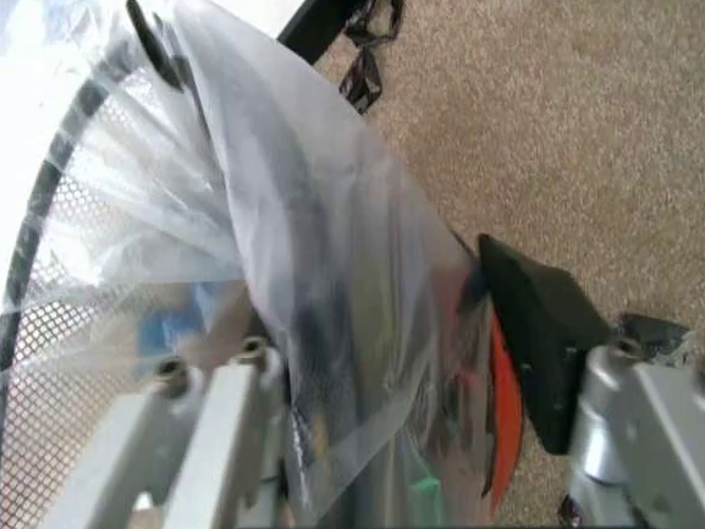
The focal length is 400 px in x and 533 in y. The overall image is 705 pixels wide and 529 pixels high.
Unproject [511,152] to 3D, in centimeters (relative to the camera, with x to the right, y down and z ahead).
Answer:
(13.3, -7.1, 32.8)

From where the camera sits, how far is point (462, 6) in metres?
0.367

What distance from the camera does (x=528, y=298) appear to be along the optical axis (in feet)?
0.355

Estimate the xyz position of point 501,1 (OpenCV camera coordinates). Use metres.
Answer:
(0.133, -0.175, 0.345)

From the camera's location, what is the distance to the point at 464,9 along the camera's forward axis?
365mm

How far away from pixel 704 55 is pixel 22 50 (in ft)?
1.620

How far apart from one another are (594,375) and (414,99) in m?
0.332

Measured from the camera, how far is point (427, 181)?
14.59 inches

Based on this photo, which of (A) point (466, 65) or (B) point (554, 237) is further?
(A) point (466, 65)

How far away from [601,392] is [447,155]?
0.295 metres

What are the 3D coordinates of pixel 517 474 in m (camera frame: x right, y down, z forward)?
(0.126, 0.120, 0.296)

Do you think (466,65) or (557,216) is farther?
(466,65)

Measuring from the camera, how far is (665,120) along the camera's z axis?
0.267 meters

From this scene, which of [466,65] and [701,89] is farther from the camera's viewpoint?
[466,65]

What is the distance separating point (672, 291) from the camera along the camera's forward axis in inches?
9.99

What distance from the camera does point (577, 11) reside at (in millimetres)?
308

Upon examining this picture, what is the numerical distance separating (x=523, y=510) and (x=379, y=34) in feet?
1.175

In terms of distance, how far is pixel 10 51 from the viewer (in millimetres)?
305

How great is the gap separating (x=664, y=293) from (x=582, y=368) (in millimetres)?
226

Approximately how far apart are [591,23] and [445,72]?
121 mm

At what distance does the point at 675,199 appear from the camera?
259 mm
